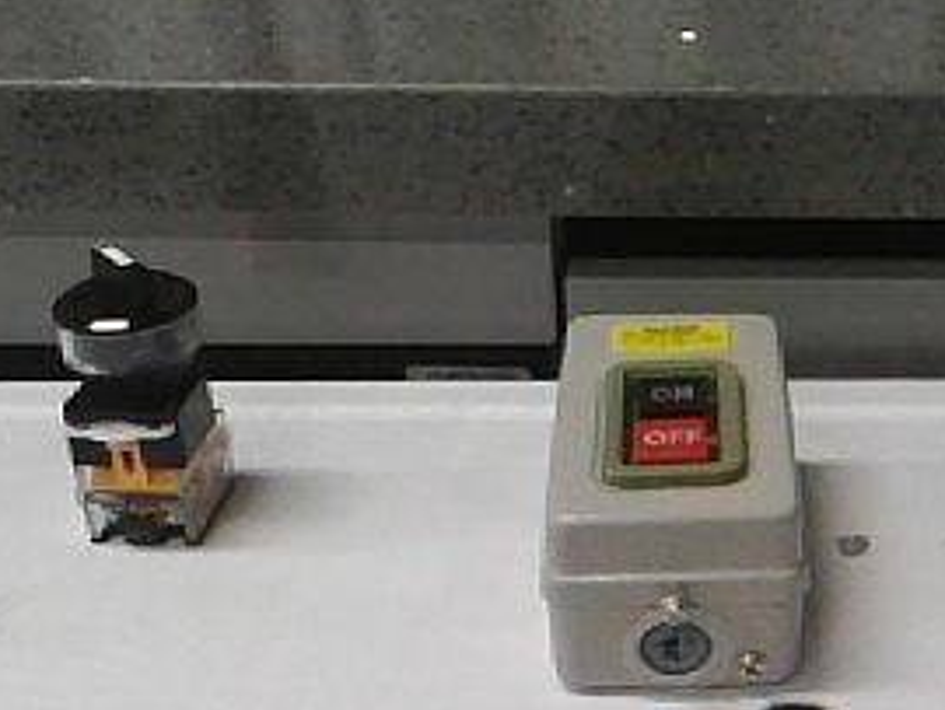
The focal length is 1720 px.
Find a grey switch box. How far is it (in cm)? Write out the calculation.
Position in the image: (673, 501)
Edge pixels: (547, 501), (799, 501)
Size in pixels = 799 - 547 = 252 px
Real size: about 5.6 cm
Distance = focal length * real size / size in pixels = 1720 * 5.6 / 252 = 38.2 cm
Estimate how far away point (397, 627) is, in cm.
42.0
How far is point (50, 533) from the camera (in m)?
0.455
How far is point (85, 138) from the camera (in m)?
0.485
